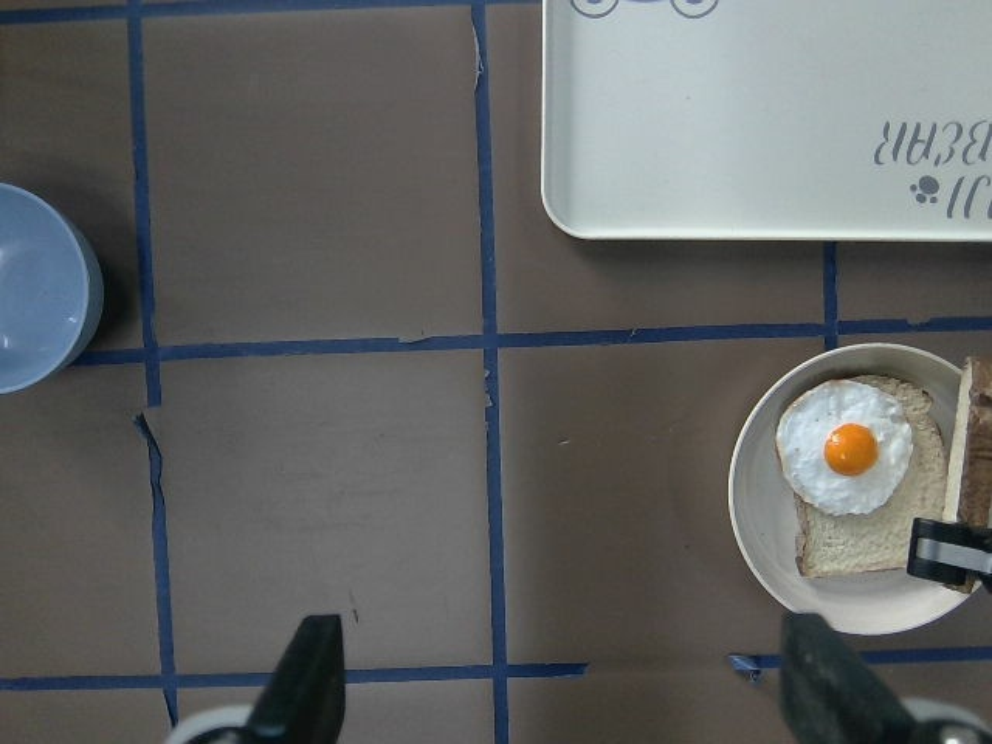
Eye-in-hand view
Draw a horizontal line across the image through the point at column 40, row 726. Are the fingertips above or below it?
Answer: Above.
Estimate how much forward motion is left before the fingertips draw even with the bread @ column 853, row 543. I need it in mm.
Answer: 327 mm.
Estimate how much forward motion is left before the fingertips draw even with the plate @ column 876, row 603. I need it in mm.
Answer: 330 mm.
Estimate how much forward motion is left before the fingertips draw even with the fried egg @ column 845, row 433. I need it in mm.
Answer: 317 mm.
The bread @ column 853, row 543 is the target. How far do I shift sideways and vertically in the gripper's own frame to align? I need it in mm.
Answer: 232 mm right / 95 mm down.
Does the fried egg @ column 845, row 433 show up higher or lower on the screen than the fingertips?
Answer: Higher.
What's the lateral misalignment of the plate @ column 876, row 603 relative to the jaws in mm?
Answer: 252 mm right.
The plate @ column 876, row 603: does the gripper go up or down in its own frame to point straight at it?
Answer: Down.
